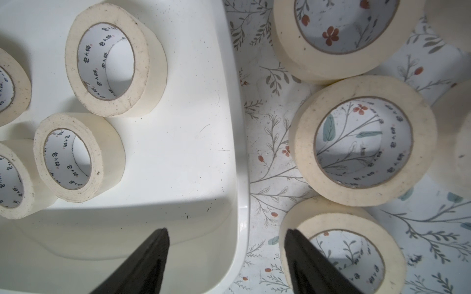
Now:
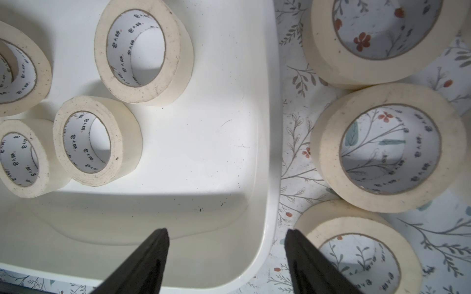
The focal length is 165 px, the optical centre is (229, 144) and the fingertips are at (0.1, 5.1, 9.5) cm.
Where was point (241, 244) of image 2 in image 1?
[222, 249]
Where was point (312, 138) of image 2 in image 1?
[290, 136]
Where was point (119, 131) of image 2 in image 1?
[98, 146]
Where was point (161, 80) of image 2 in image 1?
[133, 92]
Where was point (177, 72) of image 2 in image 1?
[148, 82]
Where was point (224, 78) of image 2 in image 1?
[198, 83]
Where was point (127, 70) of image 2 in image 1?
[102, 83]
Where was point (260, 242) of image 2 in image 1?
[236, 242]
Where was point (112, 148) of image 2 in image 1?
[92, 163]
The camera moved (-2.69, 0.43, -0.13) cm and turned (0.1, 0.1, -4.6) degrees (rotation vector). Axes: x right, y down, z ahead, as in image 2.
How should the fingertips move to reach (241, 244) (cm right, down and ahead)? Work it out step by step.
Same point in image 1: (222, 249)
Lens distortion: small
Without the rotation = (222, 249) rotated by (-0.1, -0.1, 4.6) degrees = (213, 249)
Disparity in x = 213 - 241 = -28 px
Pixels from centre = 213 - 229 = -16 px
Depth = (focal length * move right - pixels from centre * move ahead) / disparity = (165 * (-2.69) - (-16) * (-0.13)) / (-28) = (-443.85 - 2.08) / (-28) = -445.93 / (-28) = 15.9 cm
Right of the camera: about 1.2 cm
Down from the camera: about 9.0 cm
Offset = (right, down, depth) - fingertips = (1.2, 9.0, 15.9) - (0.1, 5.1, 9.5) = (1.1, 3.9, 6.4) cm
Would the fingertips close on that exact spot? no
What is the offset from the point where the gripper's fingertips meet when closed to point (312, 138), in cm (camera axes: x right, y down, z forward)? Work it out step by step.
Same point in image 1: (290, 136)
Lens distortion: small
Without the rotation = (290, 136) rotated by (-0.1, -0.1, 4.6) degrees = (290, 141)
Disparity in x = 290 - 312 = -22 px
Pixels from centre = 290 - 229 = 61 px
Depth = (focal length * move right - pixels from centre * move ahead) / disparity = (165 * (-2.69) - 61 * (-0.13)) / (-22) = (-443.85 - (-7.93)) / (-22) = -435.92 / (-22) = 19.8 cm
Right of the camera = (x - centre x) * depth / focal length = (312 - 229) * 19.8 / 165 = 10.0 cm
Down from the camera = (y - centre y) * depth / focal length = (138 - 144) * 19.8 / 165 = -0.7 cm
Offset = (right, down, depth) - fingertips = (10.0, -0.7, 19.8) - (0.1, 5.1, 9.5) = (9.9, -5.8, 10.3) cm
Would the fingertips close on that exact spot? no
